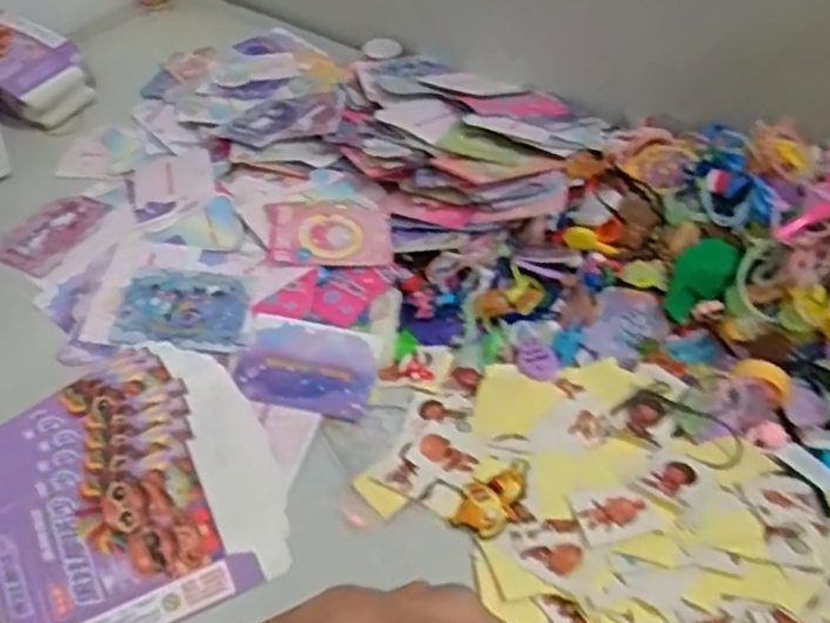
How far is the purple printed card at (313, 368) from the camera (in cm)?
49.4
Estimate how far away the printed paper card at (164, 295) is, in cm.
53.9
